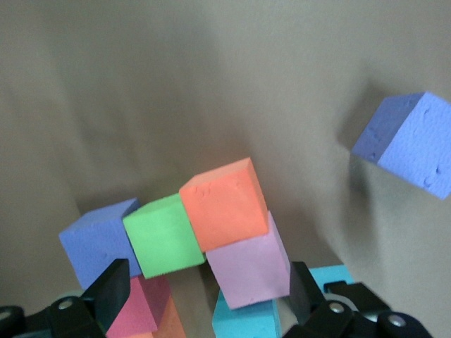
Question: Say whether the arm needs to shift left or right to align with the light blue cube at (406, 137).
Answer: right

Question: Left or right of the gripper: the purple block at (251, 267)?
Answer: right

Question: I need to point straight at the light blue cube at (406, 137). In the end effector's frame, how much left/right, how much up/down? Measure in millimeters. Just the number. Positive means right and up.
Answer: 142, 84

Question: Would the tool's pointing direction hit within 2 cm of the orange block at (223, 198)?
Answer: Nope

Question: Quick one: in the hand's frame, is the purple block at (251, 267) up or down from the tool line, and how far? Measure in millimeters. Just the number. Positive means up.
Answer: -27

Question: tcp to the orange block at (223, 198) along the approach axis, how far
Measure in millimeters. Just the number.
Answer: 65

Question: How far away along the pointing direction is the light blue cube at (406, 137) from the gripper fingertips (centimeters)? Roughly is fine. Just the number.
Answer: 4

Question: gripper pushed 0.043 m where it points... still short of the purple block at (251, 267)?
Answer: Yep

